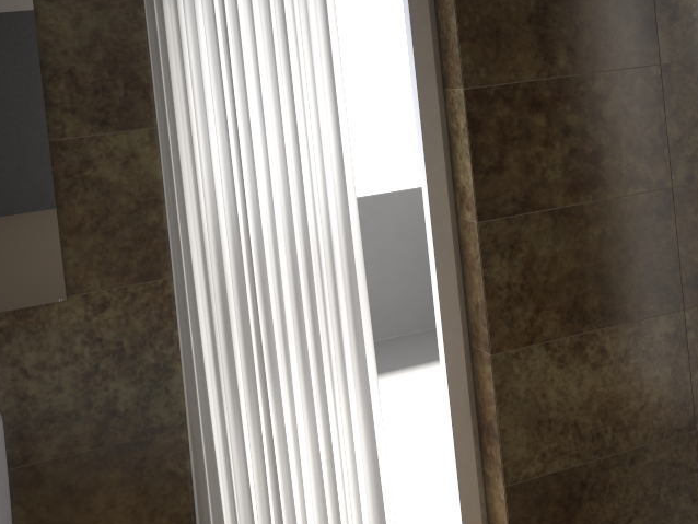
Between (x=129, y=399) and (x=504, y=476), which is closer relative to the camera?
(x=129, y=399)

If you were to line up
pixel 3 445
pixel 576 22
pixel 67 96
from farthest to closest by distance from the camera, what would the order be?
pixel 576 22, pixel 67 96, pixel 3 445

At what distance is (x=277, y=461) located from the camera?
2.43m

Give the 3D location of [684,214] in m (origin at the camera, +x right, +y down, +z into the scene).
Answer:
(0.97, -0.14, 2.76)

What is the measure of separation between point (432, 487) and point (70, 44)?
7.17 ft

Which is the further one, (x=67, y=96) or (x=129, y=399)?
(x=129, y=399)

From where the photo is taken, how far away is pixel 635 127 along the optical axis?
2662 millimetres

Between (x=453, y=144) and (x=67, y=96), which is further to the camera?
(x=453, y=144)

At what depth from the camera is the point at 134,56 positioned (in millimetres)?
2156

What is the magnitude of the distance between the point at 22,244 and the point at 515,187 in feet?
4.13

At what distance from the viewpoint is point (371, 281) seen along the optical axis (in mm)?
5283

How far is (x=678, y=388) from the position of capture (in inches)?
112

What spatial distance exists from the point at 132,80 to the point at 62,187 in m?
0.29

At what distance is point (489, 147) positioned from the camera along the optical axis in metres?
2.51

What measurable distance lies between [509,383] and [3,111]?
58.0 inches

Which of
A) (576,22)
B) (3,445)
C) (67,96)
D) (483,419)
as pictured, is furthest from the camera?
(483,419)

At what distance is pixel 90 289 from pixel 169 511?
562 mm

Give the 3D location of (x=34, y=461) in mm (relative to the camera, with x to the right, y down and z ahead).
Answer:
(-703, 434, 2248)

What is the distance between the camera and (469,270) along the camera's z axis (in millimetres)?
2631

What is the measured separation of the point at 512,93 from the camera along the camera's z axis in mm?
2510

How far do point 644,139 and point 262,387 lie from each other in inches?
50.0

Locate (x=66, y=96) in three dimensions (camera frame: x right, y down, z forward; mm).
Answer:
(-643, -372, 2122)

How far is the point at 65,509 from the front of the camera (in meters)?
2.29
